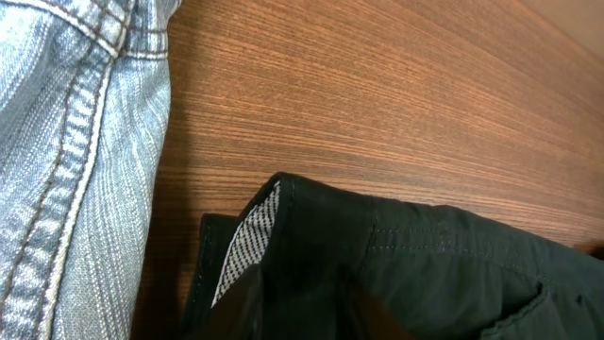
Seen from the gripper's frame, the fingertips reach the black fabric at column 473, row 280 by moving 9.1 cm right, 5.0 cm down and 4.9 cm forward.
